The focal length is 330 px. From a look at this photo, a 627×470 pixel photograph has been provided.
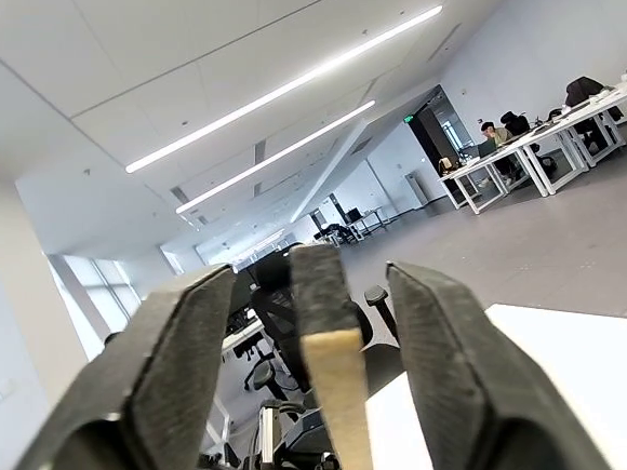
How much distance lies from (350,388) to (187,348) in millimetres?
48

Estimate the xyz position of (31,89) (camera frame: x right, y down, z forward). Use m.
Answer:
(-1.642, -0.850, 1.939)

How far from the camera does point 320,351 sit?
0.258 ft

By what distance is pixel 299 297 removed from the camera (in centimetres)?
8.6

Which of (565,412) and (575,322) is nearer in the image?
(565,412)

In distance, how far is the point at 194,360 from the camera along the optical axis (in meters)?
0.071

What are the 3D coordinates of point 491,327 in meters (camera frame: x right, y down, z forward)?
(0.034, 0.018, 0.063)

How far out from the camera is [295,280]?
3.61 inches

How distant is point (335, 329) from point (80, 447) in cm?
5.2

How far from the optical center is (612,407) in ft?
1.237

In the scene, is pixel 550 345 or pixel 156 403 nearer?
pixel 156 403

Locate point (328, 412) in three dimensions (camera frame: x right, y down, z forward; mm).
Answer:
(4, 55, 99)

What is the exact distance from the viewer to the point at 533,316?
629mm

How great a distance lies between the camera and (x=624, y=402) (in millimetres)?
374

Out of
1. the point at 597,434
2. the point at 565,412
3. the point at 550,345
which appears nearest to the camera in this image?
the point at 565,412

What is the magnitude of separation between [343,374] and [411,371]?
0.018 m

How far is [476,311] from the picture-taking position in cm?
6.6

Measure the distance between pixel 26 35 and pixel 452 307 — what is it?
7.883ft

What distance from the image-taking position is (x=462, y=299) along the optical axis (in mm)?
70

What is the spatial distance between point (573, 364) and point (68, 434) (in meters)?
0.617

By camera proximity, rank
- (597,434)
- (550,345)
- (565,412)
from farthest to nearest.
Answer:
(550,345) > (597,434) > (565,412)

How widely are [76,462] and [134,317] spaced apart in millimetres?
25
